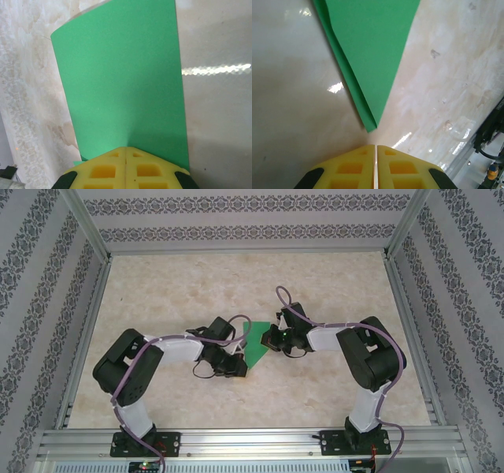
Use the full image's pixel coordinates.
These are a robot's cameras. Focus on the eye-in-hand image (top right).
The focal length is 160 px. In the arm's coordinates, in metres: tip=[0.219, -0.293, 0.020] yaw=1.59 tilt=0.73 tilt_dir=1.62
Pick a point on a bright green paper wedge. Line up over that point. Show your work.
Bright green paper wedge: pixel (370, 51)
Where the gripper would land: (369, 146)
Error right in the image: about 0.000 m
Error up in the image: about 0.058 m
Image right, in the arm's axes = (cos(yaw), sin(yaw)) = (cos(1.59), sin(1.59)) = (-0.019, 1.000)
Image up, in the arm's axes = (-sin(yaw), cos(yaw)) = (-1.000, -0.019)
Move = error right * image right + error up * image up = 0.000 * (-0.019, 1.000) + 0.058 * (-1.000, -0.019) = (-0.058, -0.001) m
Goal = tip + move = (0.219, -0.293) + (-0.058, -0.001) = (0.161, -0.294) m
Length of the move = sqrt((-0.058)^2 + (-0.001)^2) = 0.058 m
Lined up before moving (within 0.02 m)? 0.058 >= 0.02, so no
